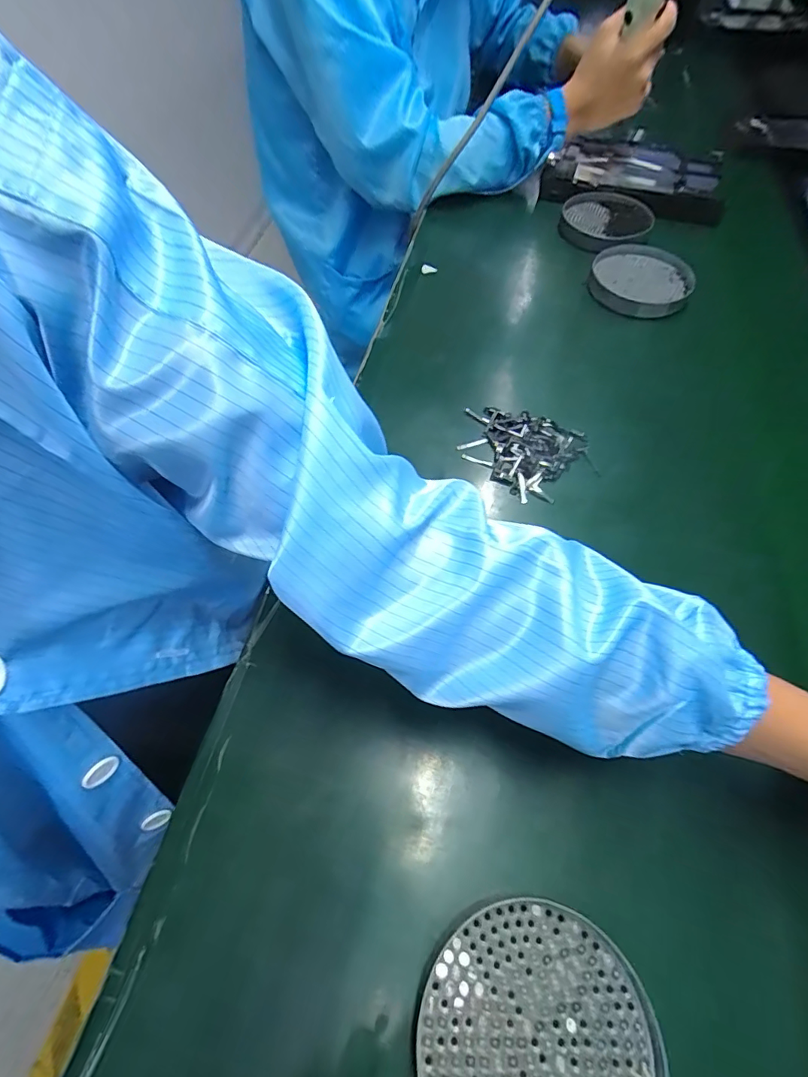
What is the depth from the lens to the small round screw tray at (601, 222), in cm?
64.4
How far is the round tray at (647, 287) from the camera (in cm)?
57.2
